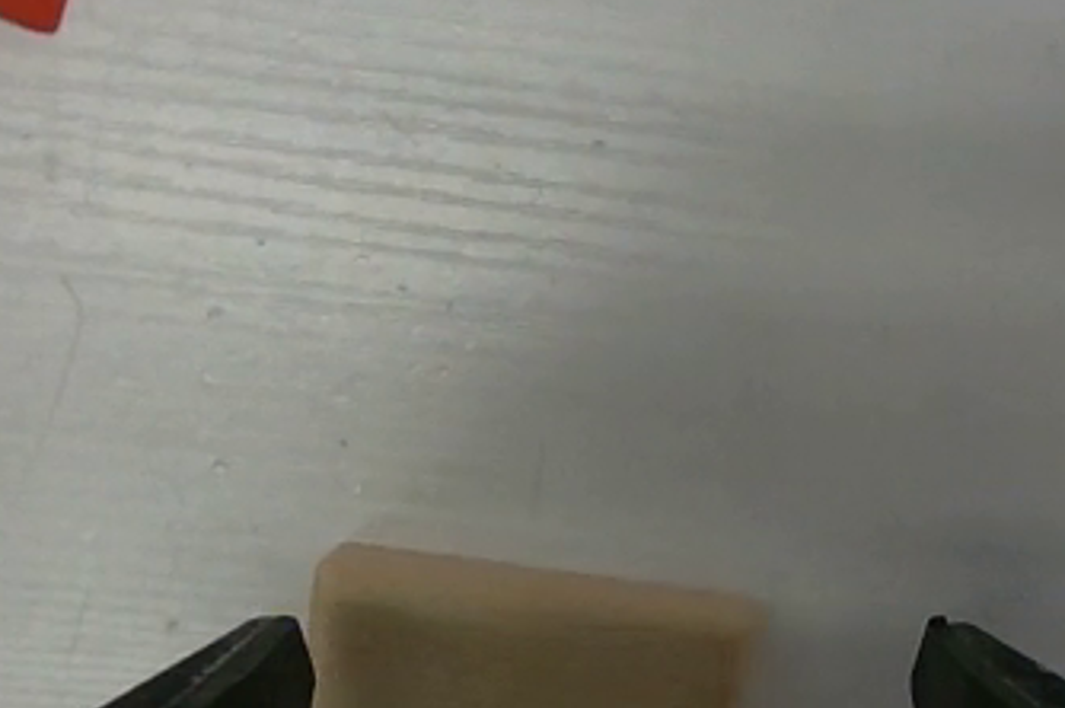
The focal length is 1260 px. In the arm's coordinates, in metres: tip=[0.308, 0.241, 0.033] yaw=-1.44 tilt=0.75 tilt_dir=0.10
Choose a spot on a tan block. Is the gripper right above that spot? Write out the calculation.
Tan block: pixel (527, 677)
Spot straight below the gripper: (601, 599)
Error right in the picture: about -0.010 m
Error up in the picture: about -0.011 m
Picture right, in the arm's axes = (cos(yaw), sin(yaw)) = (cos(-1.44), sin(-1.44)) = (0.130, -0.991)
Picture up, in the arm's axes = (-sin(yaw), cos(yaw)) = (0.991, 0.130)
Move = error right * picture right + error up * picture up = -0.010 * (0.130, -0.991) + (-0.011) * (0.991, 0.130) = (-0.012, 0.008) m
Target = tip + move = (0.308, 0.241) + (-0.012, 0.008) = (0.296, 0.249) m
Length of the move = sqrt((-0.012)^2 + 0.008^2) = 0.014 m
Lined up (within 0.02 m)? 0.014 < 0.02, so yes
